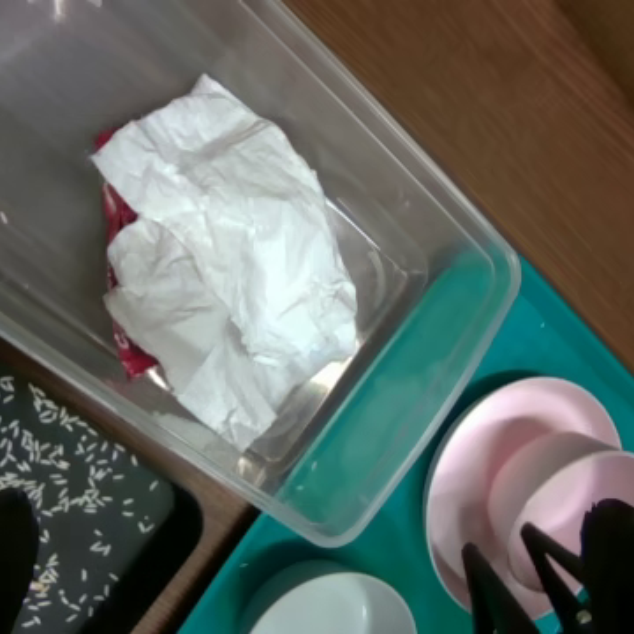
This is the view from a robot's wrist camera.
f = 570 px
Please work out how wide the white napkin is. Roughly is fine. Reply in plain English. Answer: I'd put it at 0.18 m.
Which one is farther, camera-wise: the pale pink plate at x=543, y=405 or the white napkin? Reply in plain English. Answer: Probably the pale pink plate.
